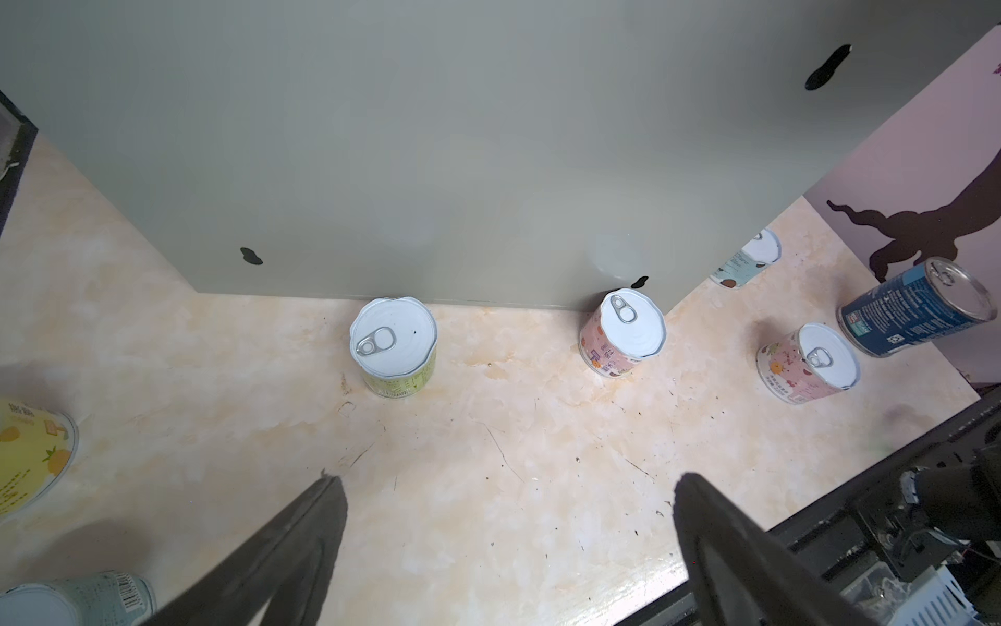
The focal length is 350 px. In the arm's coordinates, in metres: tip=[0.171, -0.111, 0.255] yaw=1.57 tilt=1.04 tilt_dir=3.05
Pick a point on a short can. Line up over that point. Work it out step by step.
Short can: pixel (808, 366)
Going straight down, the gripper lands at: (456, 523)
Offset right in the image ~ 0.374 m
Offset up in the image ~ 0.137 m
Image right, in the arm's axes = (cos(yaw), sin(yaw)) = (cos(1.57), sin(1.57)) = (0.001, 1.000)
Image up, in the arm's axes = (-sin(yaw), cos(yaw)) = (-1.000, 0.001)
Move = offset right * image right + offset up * image up = 0.374 * (0.001, 1.000) + 0.137 * (-1.000, 0.001) = (-0.137, 0.374) m
Goal = tip + move = (0.171, -0.111) + (-0.137, 0.374) = (0.034, 0.263) m
Distance to move = sqrt((-0.137)**2 + 0.374**2) = 0.398 m
Already lined up (within 0.02 m)? 0.398 >= 0.02, so no
